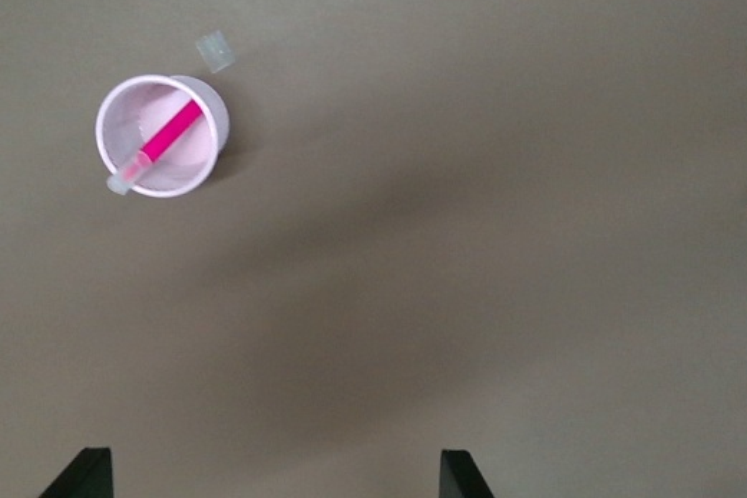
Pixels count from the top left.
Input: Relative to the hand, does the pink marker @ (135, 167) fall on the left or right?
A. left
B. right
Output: A
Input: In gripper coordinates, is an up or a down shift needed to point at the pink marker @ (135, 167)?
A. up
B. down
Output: A
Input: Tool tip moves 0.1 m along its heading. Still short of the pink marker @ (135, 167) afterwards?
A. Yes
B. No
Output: A
